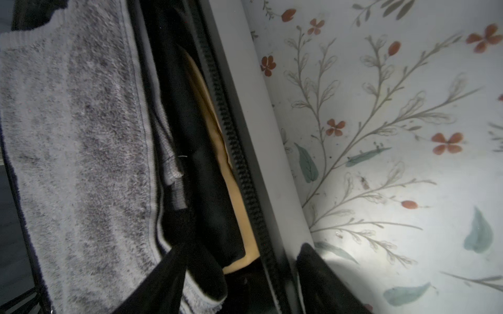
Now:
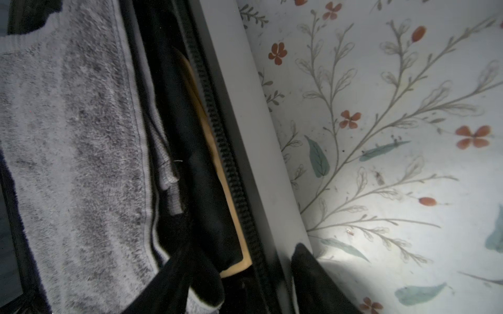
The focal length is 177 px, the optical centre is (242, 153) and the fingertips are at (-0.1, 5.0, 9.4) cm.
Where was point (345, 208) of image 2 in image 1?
[334, 212]
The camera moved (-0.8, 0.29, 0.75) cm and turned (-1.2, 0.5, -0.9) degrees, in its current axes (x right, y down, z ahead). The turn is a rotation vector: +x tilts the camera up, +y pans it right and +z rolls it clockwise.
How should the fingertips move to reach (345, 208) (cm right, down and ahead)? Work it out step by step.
Match in image 1: (334, 212)
Lens distortion: small
Without the rotation = (334, 212) rotated by (1.2, -0.5, 0.9) degrees = (331, 209)
Parallax in x = 331 - 345 = -14 px
Pixels from centre = 331 - 242 = 89 px
Depth = (focal length * move right - pixels from centre * move ahead) / parallax = (177 * (-0.8) - 89 * 0.75) / (-14) = (-141.6 - 66.75) / (-14) = -208.35 / (-14) = 14.9 cm
Right of the camera ~ 8.7 cm
Down from the camera ~ 4.4 cm
Offset = (right, down, depth) - fingertips = (8.7, 4.4, 14.9) - (-0.1, 5.0, 9.4) = (8.8, -0.6, 5.5) cm
Between the fingers? no
